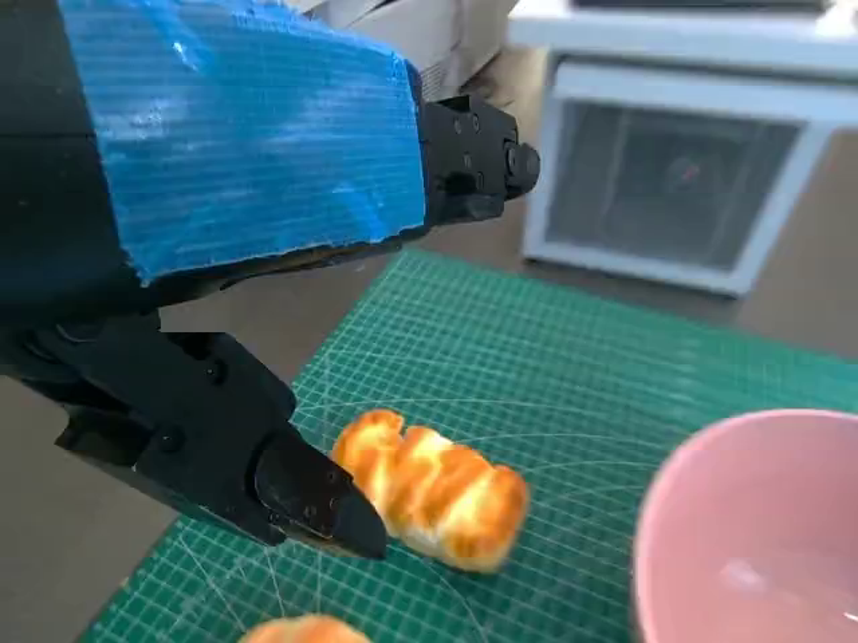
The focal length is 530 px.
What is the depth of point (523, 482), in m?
0.288
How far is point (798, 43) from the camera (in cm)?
30.0
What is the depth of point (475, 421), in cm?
34.9
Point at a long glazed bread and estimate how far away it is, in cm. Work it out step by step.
Position in the image: (432, 488)
Endpoints: (334, 445), (516, 536)
Apparent size = sqrt((516 - 334)^2 + (536 - 445)^2) = 203 px
Real size ≈ 11.0 cm
Distance = focal length * real size / apparent size = 530 * 11.0 / 203 = 28.7 cm
